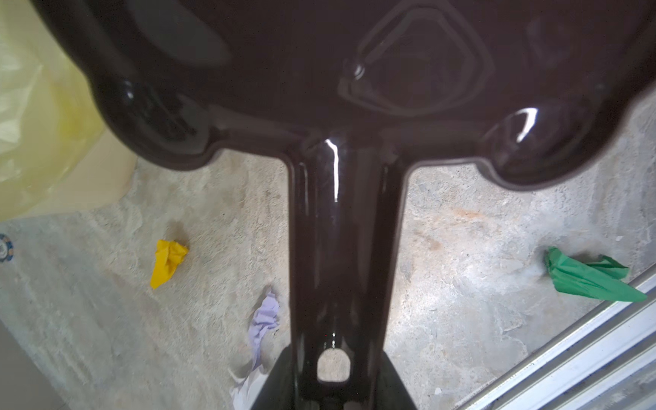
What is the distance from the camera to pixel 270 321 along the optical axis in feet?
0.920

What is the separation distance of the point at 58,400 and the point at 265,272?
46.9 centimetres

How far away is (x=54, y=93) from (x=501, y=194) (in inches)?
15.23

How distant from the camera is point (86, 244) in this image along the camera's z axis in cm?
34.9

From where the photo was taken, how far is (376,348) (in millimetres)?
76

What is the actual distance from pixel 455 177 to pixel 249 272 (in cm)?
24.7

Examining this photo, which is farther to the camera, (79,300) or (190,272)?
(79,300)

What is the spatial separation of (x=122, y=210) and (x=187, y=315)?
155mm

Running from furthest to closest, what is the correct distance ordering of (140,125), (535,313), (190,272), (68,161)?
(190,272)
(535,313)
(68,161)
(140,125)

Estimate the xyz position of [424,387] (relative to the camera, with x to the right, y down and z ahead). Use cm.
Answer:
(10.6, 18.7, 26.8)

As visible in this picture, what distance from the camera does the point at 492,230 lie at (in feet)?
0.808

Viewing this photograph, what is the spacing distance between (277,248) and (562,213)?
0.937 ft

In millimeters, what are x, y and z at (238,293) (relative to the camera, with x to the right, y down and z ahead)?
(-109, 102, 306)

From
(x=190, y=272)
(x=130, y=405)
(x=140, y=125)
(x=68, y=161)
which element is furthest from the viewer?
(x=130, y=405)

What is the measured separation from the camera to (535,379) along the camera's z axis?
0.246 metres

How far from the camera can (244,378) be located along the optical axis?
12.28 inches

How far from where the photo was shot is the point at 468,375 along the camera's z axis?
25.9cm

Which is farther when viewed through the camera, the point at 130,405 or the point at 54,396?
the point at 54,396

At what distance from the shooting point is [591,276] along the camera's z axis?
0.699ft

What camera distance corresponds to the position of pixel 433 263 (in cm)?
25.9

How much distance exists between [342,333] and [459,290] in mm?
225

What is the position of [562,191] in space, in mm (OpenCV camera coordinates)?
(216, -11, 233)

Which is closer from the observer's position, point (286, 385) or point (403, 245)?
point (286, 385)
